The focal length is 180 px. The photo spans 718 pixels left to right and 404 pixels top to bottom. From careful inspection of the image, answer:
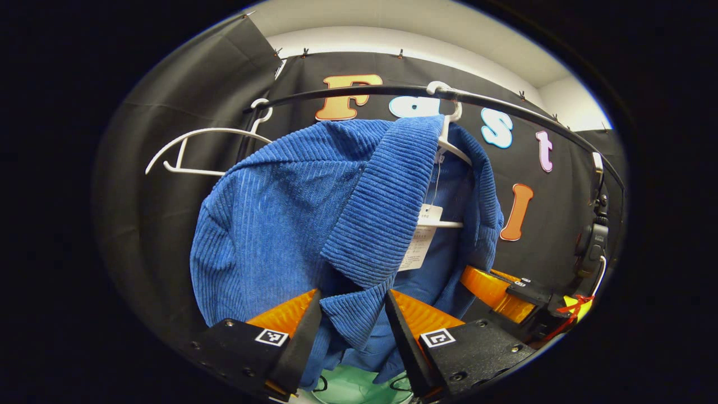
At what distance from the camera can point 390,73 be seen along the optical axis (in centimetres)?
61.6

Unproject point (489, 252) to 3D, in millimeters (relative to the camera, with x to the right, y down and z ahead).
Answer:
(157, 66, 166)

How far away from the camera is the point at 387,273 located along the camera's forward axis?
0.383 feet

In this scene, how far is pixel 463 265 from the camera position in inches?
7.81

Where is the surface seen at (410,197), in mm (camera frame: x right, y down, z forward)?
(33, -5, 112)

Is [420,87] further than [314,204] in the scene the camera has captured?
Yes

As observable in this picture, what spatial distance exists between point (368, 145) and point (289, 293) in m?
0.137

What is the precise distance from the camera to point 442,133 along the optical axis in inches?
6.32

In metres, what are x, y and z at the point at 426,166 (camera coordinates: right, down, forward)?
(0.045, -0.028, 0.111)

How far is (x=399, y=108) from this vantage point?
0.623 m

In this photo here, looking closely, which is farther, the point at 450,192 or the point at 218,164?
the point at 218,164

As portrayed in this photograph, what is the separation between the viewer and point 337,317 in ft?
0.388

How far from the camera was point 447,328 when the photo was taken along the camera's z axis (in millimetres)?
63

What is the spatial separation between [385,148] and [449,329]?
131mm

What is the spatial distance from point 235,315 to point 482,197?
27.7 cm

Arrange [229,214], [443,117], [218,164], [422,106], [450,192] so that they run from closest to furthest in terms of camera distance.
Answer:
1. [229,214]
2. [443,117]
3. [450,192]
4. [218,164]
5. [422,106]

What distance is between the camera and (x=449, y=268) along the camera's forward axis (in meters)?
0.213

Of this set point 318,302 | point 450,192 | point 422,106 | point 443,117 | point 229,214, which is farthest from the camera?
point 422,106

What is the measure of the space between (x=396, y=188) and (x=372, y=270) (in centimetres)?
6.3

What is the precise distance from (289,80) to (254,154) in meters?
0.966

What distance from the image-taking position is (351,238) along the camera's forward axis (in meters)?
0.112

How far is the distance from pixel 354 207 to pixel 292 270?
6.7 cm

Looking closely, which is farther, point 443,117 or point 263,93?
point 263,93
